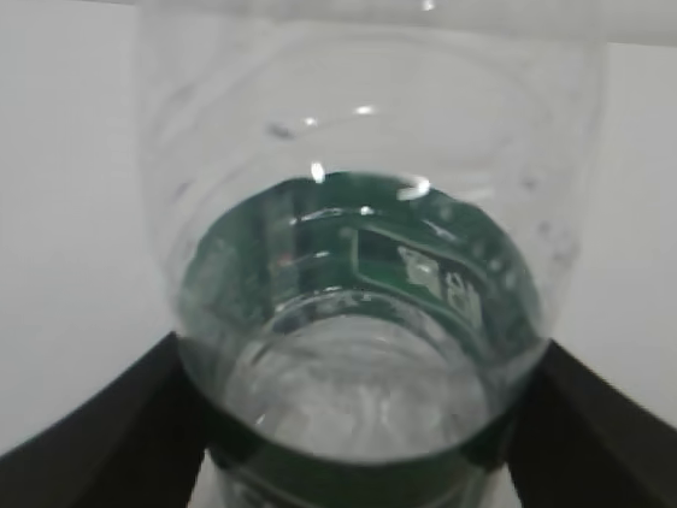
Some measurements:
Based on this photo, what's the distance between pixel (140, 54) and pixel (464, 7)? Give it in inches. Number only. 7.7
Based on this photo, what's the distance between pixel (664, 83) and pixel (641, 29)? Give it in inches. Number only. 2.6
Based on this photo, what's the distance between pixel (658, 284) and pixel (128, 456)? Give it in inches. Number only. 7.3
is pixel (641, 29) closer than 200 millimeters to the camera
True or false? false
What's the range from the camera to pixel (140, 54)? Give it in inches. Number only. 12.8
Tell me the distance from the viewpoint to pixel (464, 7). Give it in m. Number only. 0.357
